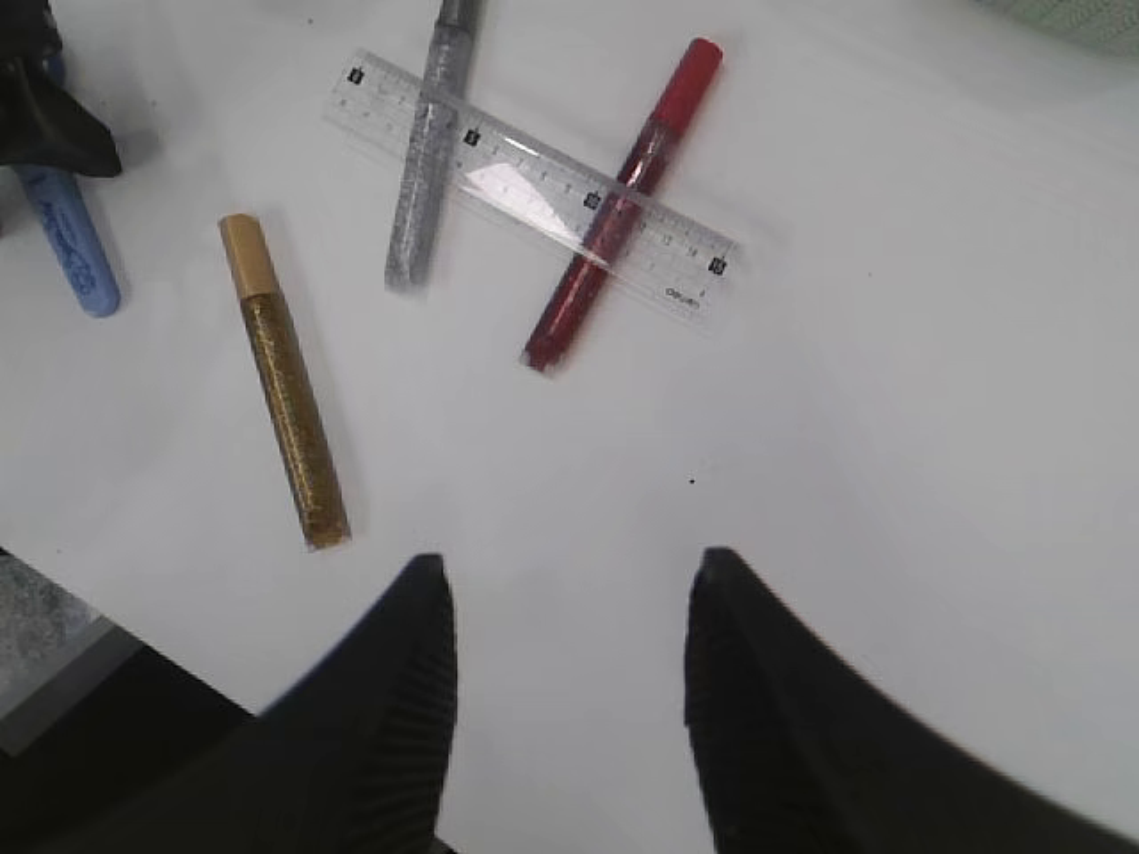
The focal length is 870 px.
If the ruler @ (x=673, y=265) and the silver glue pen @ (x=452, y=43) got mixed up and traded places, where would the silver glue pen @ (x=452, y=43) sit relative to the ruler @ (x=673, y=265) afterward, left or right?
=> right
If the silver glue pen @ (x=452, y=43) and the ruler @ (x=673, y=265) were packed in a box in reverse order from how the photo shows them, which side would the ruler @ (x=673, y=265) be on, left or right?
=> left
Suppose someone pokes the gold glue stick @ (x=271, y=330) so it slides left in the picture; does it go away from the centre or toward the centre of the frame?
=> away from the centre
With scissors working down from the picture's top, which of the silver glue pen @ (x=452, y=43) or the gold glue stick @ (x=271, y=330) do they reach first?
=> the silver glue pen
